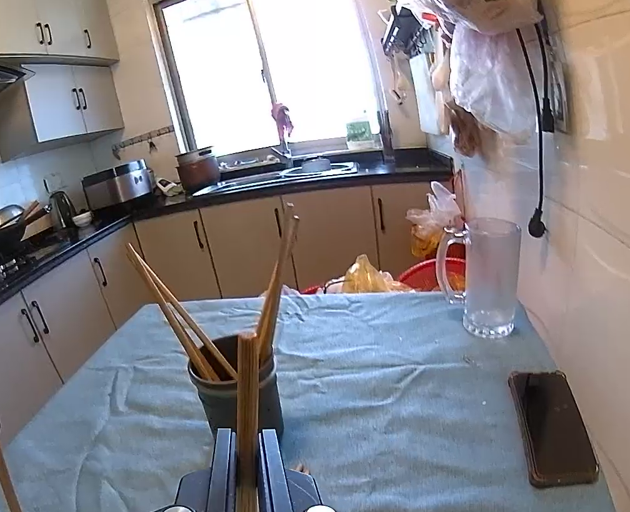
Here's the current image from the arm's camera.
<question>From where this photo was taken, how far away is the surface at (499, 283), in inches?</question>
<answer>~18.7 in</answer>
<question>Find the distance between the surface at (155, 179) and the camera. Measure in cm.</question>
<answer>~209.9 cm</answer>
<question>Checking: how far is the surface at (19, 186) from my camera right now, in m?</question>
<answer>~1.510 m</answer>
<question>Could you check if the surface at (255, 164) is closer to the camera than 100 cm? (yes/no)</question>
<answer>no</answer>
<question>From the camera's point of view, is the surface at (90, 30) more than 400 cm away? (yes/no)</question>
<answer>no</answer>
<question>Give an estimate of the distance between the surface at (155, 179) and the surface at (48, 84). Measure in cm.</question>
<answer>~87.5 cm</answer>
